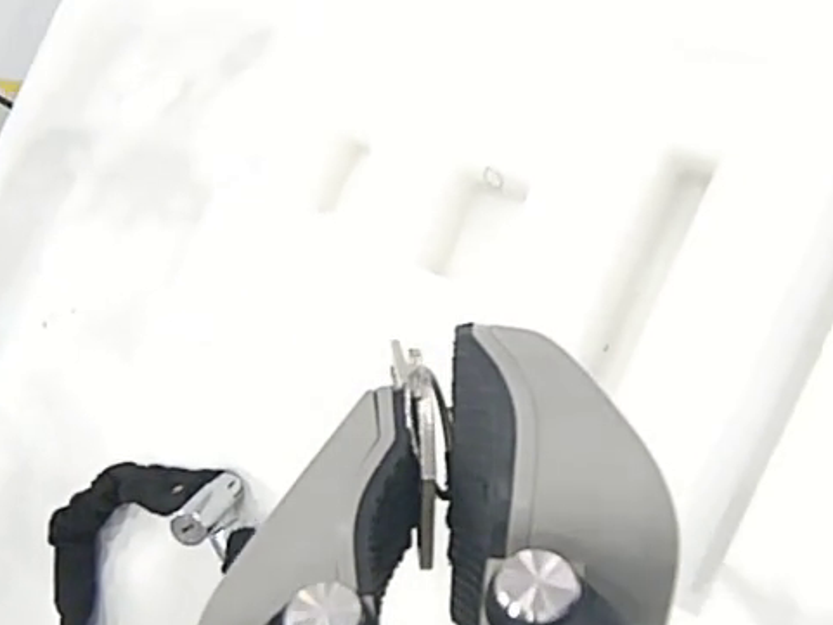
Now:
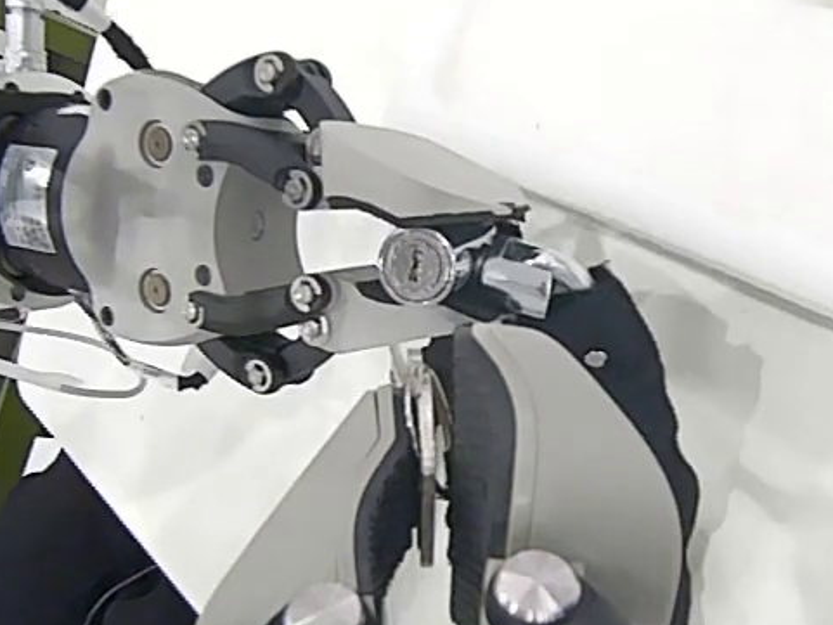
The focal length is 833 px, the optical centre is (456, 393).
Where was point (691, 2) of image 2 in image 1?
[357, 256]
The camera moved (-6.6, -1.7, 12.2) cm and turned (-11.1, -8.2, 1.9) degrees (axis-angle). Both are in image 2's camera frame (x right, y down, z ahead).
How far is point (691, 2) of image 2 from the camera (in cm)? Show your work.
Same point in image 1: (357, 256)
Lens distortion: too large to triangulate
Estimated depth ≈ 24.6 cm
